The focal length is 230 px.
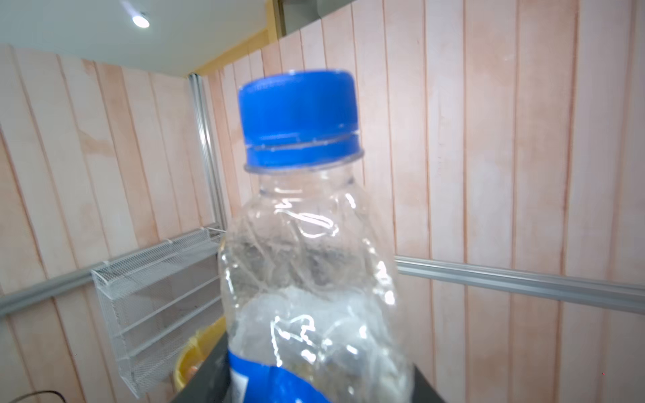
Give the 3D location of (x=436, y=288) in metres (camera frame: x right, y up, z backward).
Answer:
(0.295, -0.195, -0.511)

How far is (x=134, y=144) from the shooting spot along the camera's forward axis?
0.659m

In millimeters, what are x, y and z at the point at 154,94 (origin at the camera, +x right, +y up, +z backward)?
(-474, 299, -699)

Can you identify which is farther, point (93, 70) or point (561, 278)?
point (93, 70)

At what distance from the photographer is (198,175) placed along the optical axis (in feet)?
2.667

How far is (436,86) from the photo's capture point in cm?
44.6

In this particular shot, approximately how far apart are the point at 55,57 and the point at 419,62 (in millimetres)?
830

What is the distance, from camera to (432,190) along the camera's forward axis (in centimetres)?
48.2

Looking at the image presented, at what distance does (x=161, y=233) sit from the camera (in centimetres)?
71.4

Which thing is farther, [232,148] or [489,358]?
[232,148]

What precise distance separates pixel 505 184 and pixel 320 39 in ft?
1.639

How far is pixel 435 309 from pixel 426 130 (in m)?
0.383

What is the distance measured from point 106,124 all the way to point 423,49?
2.611 feet

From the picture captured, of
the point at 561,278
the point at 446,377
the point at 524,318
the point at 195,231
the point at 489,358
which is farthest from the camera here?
the point at 195,231

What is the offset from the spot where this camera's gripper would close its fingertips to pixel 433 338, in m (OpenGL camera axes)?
(0.304, -0.265, -0.442)

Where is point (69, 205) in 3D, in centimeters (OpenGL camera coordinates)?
(-58.2, -1.7, -55.0)

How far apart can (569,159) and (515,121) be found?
93 mm

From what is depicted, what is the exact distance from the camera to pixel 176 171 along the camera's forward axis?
751 mm

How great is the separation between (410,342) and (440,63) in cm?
60.3

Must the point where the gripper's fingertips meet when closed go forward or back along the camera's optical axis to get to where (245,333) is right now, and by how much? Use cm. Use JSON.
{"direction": "back", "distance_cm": 2.7}

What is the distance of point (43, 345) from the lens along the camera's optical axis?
1.675 ft

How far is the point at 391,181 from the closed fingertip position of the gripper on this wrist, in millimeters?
483

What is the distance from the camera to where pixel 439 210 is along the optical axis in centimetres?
48.1

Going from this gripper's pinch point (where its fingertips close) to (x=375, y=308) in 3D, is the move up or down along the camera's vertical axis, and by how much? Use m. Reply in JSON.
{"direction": "up", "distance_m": 0.018}

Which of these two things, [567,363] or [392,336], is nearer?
[392,336]

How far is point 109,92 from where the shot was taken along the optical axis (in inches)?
24.17

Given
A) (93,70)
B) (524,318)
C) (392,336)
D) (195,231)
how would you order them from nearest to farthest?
1. (392,336)
2. (524,318)
3. (93,70)
4. (195,231)
